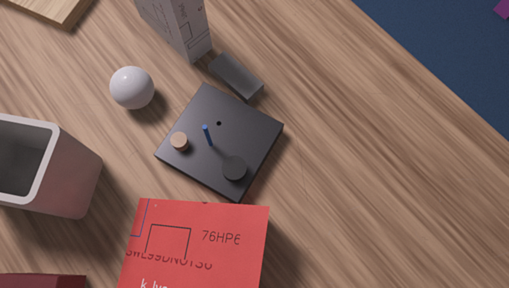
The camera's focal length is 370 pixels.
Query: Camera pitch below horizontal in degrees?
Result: ~71 degrees
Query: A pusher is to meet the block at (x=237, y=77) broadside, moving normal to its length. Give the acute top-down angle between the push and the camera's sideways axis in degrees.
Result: ~46 degrees
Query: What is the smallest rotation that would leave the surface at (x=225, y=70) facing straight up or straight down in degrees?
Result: ~0 degrees
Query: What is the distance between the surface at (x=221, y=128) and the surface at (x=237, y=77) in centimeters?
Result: ~6.1 centimetres
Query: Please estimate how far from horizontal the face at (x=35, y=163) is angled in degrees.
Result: ~0 degrees
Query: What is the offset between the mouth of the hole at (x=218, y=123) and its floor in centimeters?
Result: ~1.0 centimetres
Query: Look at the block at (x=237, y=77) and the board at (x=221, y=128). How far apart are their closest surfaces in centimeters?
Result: ~0.6 centimetres
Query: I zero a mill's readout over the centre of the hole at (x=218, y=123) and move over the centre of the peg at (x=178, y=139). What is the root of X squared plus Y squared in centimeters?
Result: ~4.1 centimetres
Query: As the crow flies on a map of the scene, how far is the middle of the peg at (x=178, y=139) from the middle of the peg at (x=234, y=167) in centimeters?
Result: ~5.9 centimetres
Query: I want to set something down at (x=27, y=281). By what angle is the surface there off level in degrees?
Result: ~0 degrees
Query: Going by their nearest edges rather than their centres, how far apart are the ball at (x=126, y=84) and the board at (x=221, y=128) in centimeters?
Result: ~3.6 centimetres
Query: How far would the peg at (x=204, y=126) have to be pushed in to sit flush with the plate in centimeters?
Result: ~4.7 centimetres
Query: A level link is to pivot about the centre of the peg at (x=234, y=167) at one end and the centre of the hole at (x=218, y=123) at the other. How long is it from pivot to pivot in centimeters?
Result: ~5.1 centimetres
